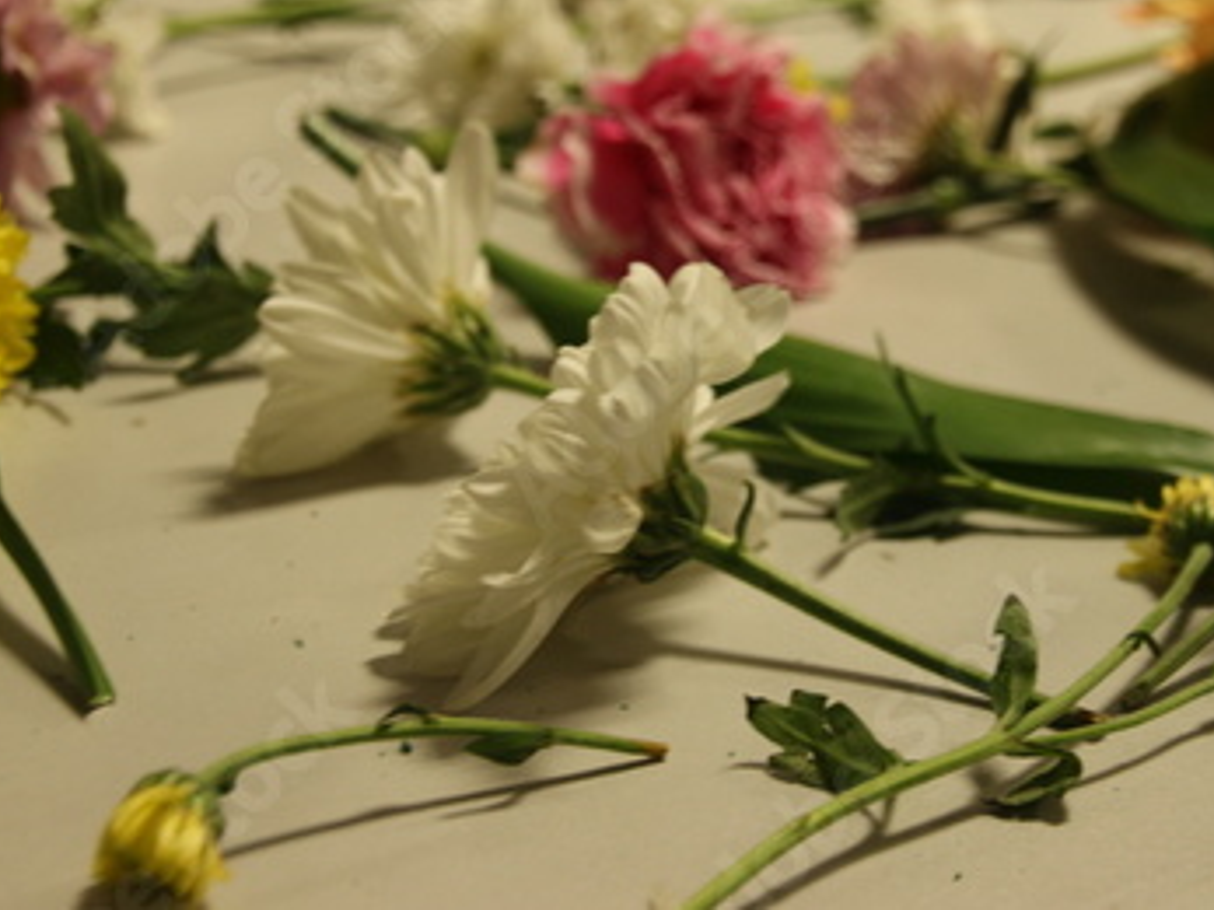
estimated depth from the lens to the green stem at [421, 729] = 0.465m
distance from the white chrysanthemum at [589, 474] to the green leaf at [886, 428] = 0.088m
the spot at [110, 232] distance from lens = 0.571m
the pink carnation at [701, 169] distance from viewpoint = 0.623m
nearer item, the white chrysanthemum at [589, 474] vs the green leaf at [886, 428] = the white chrysanthemum
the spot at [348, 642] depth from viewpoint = 0.508m
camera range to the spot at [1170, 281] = 0.656m
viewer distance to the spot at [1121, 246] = 0.675m
